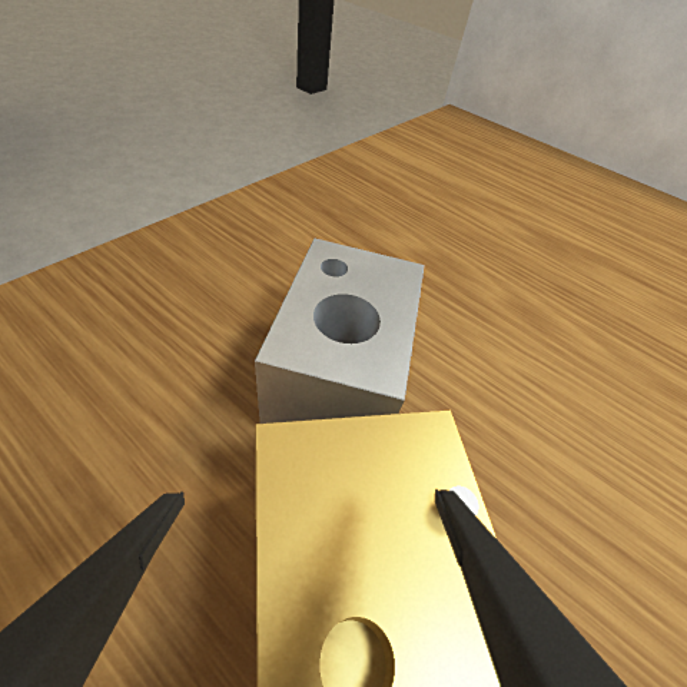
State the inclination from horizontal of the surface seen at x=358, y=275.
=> ~0 deg
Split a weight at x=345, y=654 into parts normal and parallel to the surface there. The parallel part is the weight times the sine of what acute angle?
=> ~0 deg
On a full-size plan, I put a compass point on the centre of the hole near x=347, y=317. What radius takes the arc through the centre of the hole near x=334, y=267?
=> ~4.3 centimetres
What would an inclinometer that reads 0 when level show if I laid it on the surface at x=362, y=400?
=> ~90 deg
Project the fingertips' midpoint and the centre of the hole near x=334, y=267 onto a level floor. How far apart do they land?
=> ~15.3 centimetres
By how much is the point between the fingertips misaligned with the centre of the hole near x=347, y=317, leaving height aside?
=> ~11.2 centimetres
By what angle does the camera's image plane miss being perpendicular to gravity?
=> ~40 deg
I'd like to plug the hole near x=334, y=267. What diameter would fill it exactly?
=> ~1.7 centimetres
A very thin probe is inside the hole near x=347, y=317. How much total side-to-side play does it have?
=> ~3.8 centimetres
